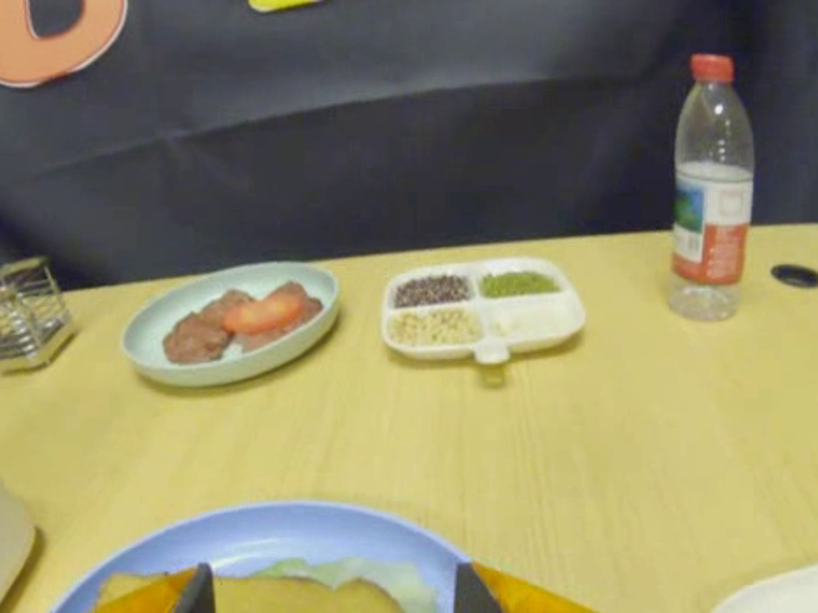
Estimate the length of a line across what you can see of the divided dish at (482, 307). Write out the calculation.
True span ≈ 17.2 cm
Edges: (378, 324), (582, 302)
Span in the image = sqrt((582 - 378)^2 + (324 - 302)^2) = 205 px
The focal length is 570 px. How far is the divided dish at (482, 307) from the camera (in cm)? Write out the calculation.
Distance from the camera = focal length * true span / span in the image = 570 * 17.2 / 205 = 47.8 cm
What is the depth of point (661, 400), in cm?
33.3
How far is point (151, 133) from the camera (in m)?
0.715
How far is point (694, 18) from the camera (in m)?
0.535
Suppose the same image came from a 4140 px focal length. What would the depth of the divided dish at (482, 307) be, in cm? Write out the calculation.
Distance from the camera = focal length * true span / span in the image = 4140 * 17.2 / 205 = 347.4 cm
